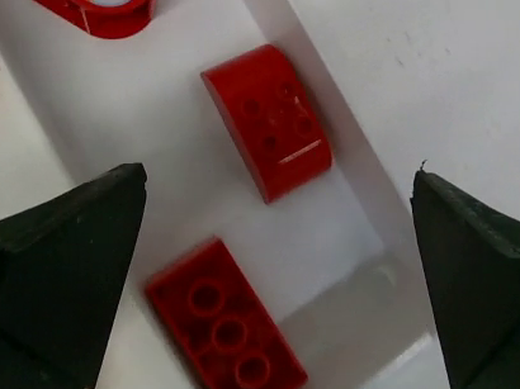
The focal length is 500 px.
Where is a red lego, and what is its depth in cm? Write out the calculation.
Pixel: (203, 299)
Edges: (188, 360), (265, 311)
Span in pixels = sqrt((265 - 188)**2 + (360 - 311)**2) = 91 px
Real span ~ 3.2 cm
Distance from the camera = focal length * real span / span in pixels = 500 * 3.2 / 91 = 17.6 cm
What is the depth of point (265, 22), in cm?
21.4
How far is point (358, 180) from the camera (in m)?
0.217
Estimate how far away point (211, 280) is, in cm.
18.1
